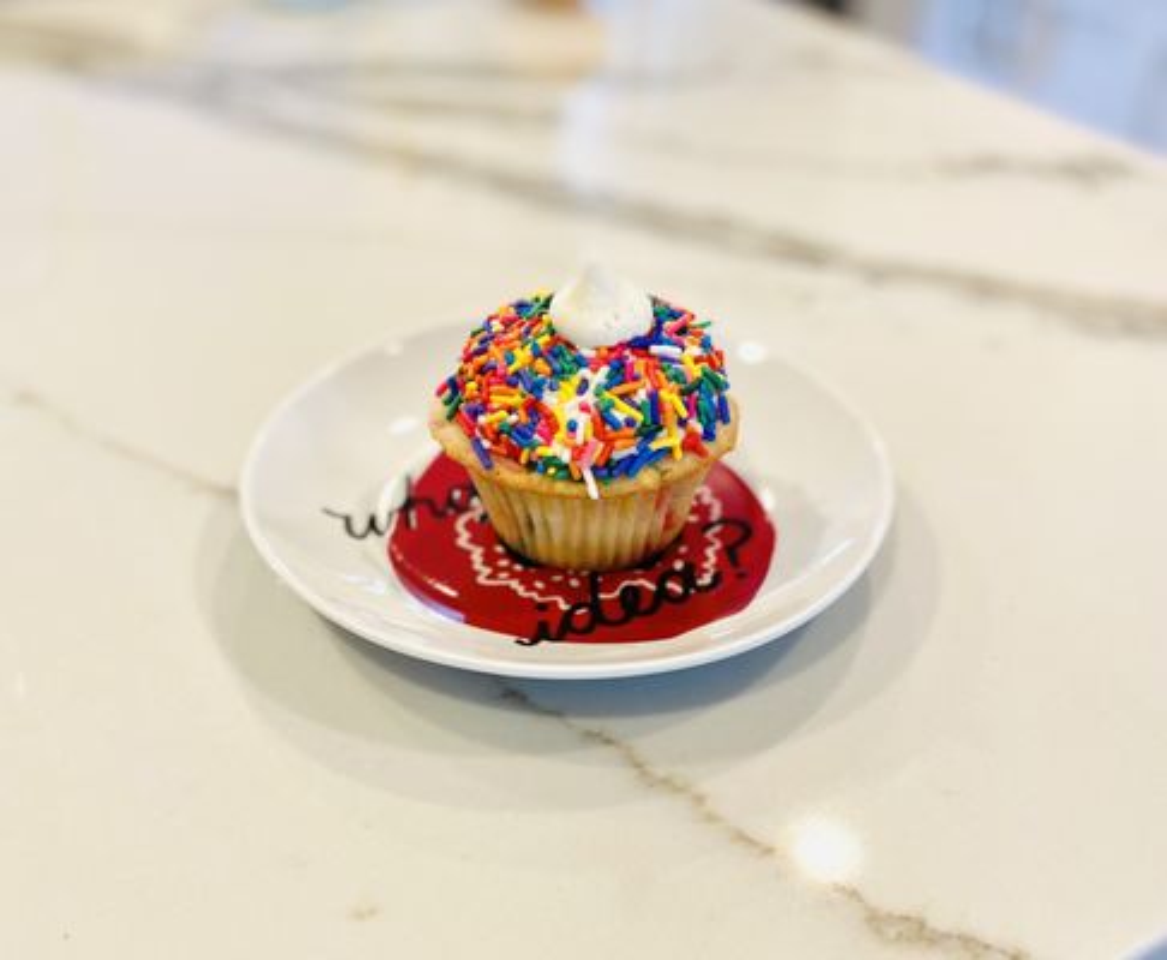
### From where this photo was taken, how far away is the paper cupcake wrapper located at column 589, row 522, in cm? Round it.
41cm

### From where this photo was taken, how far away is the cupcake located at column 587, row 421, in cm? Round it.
39cm

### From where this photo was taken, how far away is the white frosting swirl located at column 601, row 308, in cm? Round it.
40cm

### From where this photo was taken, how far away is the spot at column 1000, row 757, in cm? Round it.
38cm

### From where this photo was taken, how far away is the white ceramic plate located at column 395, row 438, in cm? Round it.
46cm

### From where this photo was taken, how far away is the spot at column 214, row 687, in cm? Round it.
39cm

